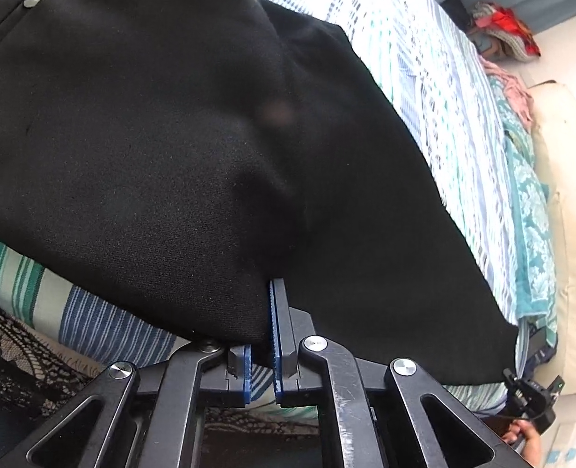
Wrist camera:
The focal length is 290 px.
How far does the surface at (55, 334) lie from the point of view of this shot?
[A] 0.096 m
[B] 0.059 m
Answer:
A
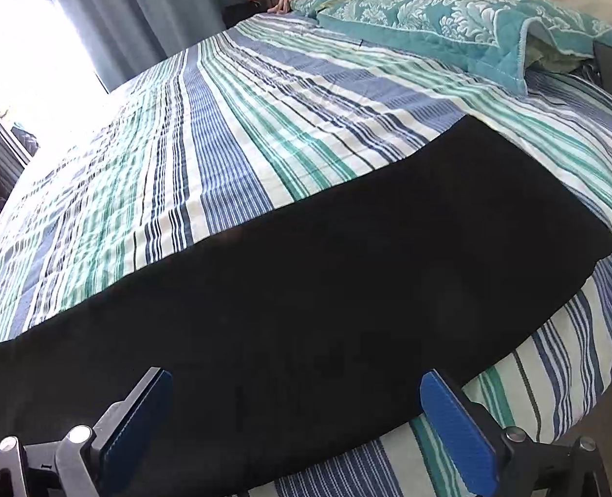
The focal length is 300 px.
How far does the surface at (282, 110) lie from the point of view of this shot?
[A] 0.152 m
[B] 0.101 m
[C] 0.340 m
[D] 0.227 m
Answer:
C
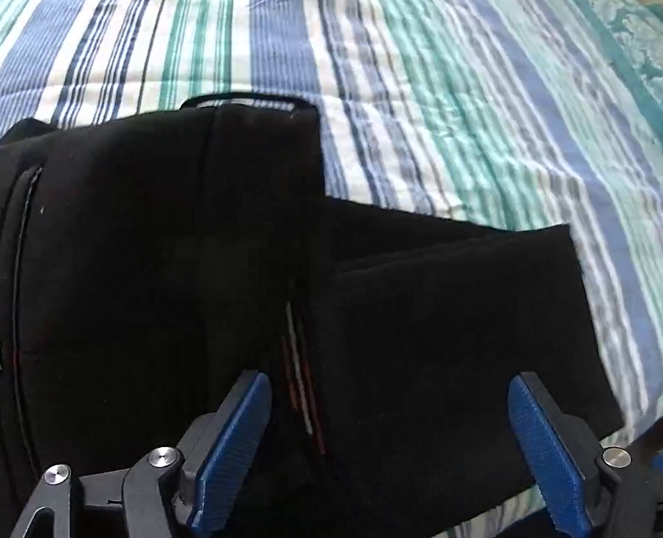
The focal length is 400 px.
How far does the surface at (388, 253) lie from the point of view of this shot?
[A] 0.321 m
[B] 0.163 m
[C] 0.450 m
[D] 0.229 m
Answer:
D
